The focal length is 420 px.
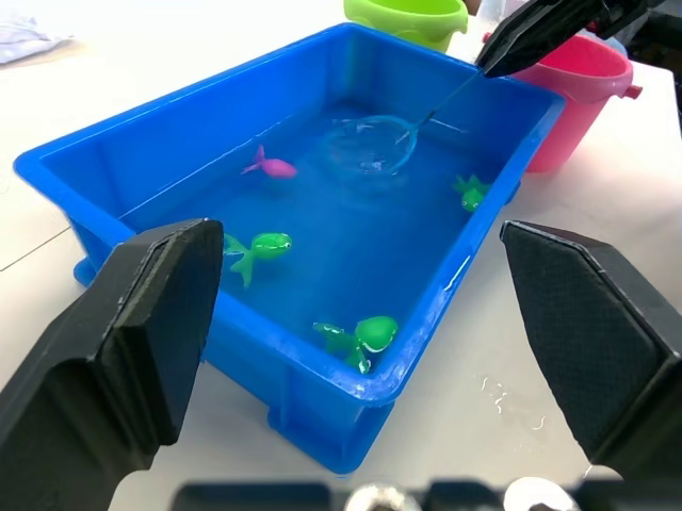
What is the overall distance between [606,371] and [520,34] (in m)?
0.283

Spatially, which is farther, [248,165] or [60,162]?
[248,165]

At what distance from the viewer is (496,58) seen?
0.973 ft

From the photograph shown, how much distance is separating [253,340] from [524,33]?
0.271 metres

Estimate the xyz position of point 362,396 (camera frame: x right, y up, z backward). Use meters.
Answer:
(0.007, -0.046, -0.133)

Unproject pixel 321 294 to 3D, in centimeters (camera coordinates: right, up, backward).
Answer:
(-1.1, -2.4, -24.0)

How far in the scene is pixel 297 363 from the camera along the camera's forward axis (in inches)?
5.48

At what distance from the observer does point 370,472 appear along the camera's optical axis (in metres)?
0.189

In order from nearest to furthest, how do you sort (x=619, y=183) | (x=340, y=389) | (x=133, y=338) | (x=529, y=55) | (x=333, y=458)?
(x=133, y=338) → (x=340, y=389) → (x=333, y=458) → (x=529, y=55) → (x=619, y=183)

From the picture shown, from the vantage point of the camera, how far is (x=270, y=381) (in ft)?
0.575

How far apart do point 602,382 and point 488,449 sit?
0.536ft

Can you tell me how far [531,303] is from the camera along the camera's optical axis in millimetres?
89

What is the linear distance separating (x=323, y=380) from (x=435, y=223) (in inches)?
7.36

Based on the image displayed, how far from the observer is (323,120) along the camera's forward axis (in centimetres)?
37.1

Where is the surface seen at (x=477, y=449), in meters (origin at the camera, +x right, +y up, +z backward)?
(0.068, -0.098, -0.205)

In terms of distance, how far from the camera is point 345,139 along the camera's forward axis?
1.162 feet

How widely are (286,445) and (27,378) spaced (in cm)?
15.7

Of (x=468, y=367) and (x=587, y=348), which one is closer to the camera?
(x=587, y=348)

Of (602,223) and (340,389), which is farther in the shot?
(602,223)

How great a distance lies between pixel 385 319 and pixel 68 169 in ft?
0.573

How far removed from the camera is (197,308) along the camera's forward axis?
8.0 centimetres

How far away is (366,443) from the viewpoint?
188mm

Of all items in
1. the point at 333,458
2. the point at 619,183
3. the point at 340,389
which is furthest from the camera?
the point at 619,183
